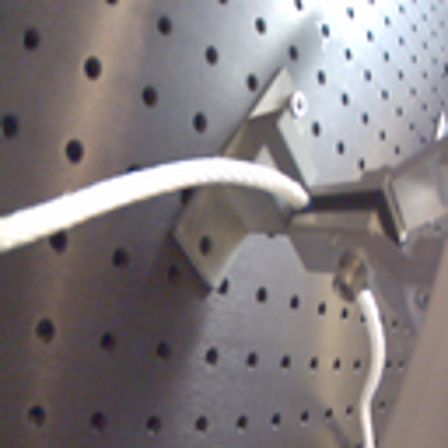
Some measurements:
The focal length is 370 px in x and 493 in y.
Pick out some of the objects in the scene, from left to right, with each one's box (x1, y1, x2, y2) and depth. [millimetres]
1. metal pegboard: [0, 0, 448, 448]; 136 mm
2. metal bracket: [175, 70, 315, 287]; 154 mm

